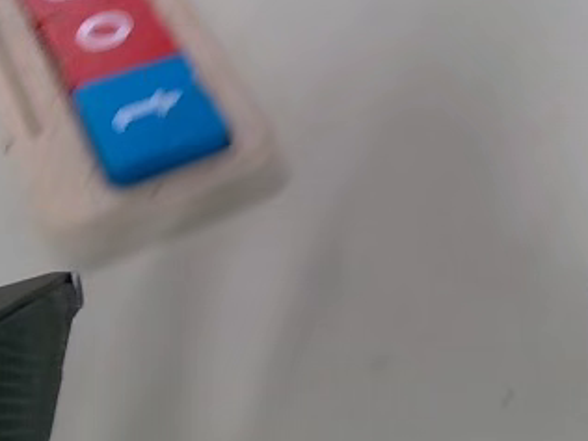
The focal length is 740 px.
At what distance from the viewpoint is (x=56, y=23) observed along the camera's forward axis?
21.6 centimetres

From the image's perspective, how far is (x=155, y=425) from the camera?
0.152 metres

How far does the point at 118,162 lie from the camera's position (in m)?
0.184

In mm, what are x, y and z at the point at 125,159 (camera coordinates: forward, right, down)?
(184, -42, -15)

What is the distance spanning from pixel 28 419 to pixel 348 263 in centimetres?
10.2

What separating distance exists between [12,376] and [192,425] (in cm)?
7.8

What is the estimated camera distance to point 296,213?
0.185 metres

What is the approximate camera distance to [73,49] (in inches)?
8.20

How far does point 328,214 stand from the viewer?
0.184 metres

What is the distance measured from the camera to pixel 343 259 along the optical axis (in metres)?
0.176

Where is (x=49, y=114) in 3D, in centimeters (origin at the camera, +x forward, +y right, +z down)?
(20.3, -6.7, -2.9)

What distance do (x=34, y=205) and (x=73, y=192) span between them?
0.011m

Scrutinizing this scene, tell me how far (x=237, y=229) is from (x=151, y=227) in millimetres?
22

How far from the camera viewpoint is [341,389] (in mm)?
155

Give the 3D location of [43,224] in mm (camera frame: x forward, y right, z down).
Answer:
(189, -64, 1)

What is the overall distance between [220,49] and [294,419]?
0.398 feet

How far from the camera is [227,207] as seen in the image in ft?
0.615

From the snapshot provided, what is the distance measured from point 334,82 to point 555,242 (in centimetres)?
7.8
